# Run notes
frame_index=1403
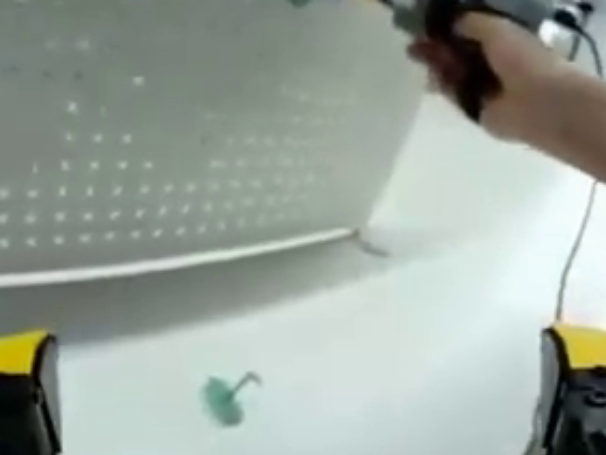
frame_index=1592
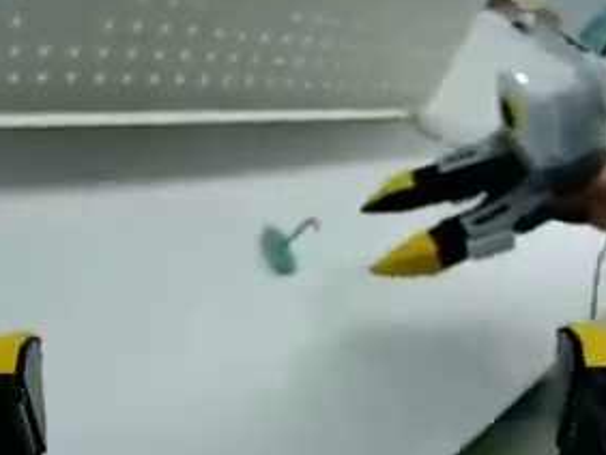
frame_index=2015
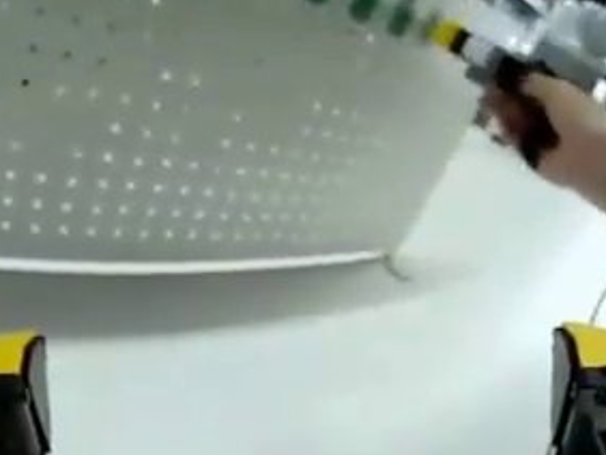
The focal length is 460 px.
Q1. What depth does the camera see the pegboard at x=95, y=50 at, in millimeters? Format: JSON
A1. {"estimate_mm": 275}

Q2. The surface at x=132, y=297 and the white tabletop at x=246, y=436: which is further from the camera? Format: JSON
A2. {"estimate": "surface at x=132, y=297"}

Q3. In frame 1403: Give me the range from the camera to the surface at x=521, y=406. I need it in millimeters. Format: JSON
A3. {"estimate_mm": 450}

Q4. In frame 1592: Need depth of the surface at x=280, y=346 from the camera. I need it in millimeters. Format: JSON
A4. {"estimate_mm": 315}

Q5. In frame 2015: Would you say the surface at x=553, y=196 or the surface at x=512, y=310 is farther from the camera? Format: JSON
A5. {"estimate": "surface at x=553, y=196"}

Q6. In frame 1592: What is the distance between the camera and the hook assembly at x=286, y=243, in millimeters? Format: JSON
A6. {"estimate_mm": 377}

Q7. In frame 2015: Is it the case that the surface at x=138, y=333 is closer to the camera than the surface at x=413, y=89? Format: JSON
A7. {"estimate": true}

